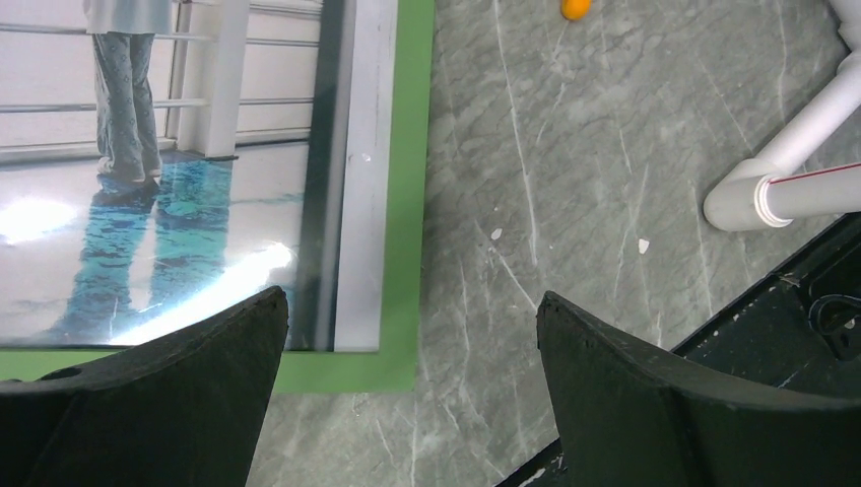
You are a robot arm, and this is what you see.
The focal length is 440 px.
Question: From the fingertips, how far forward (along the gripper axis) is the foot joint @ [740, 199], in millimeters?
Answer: around 112 mm

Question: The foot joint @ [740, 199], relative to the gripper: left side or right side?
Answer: right

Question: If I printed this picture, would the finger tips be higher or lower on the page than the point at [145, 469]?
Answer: higher

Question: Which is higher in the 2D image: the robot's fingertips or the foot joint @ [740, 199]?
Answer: the foot joint @ [740, 199]

